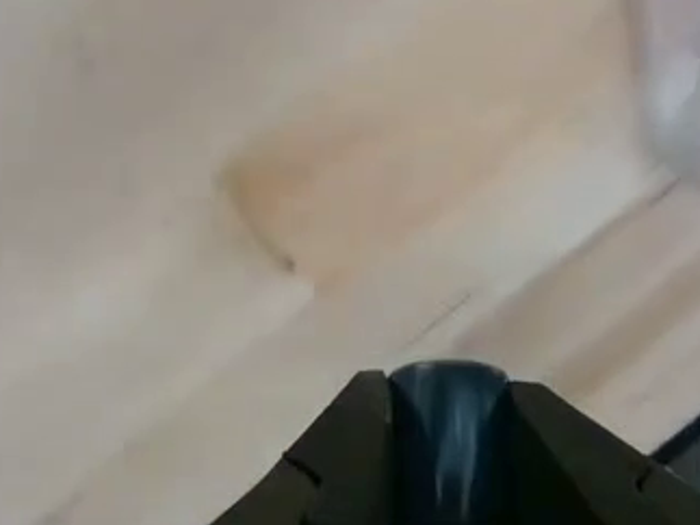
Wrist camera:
Prompt: Depth of the spot at pixel (215, 87) from the viewer in centimeters? No need to be exact.
Response: Looking through the camera, the spot at pixel (215, 87) is about 13 cm away.

Prompt: Need to know the nearer one: the spot at pixel (549, 428) or the spot at pixel (237, 61).
Response: Between the spot at pixel (549, 428) and the spot at pixel (237, 61), the lens is nearest to the spot at pixel (549, 428).

Prompt: camera to the spot at pixel (215, 50) longer than camera to the spot at pixel (419, 434)? Write 1 for yes and 0 for no.
Response: 1

Prompt: Please give distance of the spot at pixel (419, 434) from the spot at pixel (215, 50). [centimeters] No need to be exact.
Response: distance from the spot at pixel (419, 434) to the spot at pixel (215, 50) is roughly 8 cm

Prompt: From where this photo was taken, how far away is the spot at pixel (107, 194) in centimeters? No need to be exact.
Response: By my estimate, the spot at pixel (107, 194) is 13 cm from the camera.

Prompt: how far is it the spot at pixel (549, 428) to the spot at pixel (215, 87)
[centimeters] No need to be exact.
Response: The distance from the spot at pixel (549, 428) to the spot at pixel (215, 87) is 9 cm.

Prompt: Give me the range from the camera to the spot at pixel (237, 191). [centimeters] No need to be exact.
Response: In this image, the depth of the spot at pixel (237, 191) is roughly 15 cm.

Prompt: How much distance lies between the spot at pixel (107, 194) and the spot at pixel (237, 61), point to point in centimeters? No need to be exact.
Response: The spot at pixel (107, 194) and the spot at pixel (237, 61) are 3 cm apart.

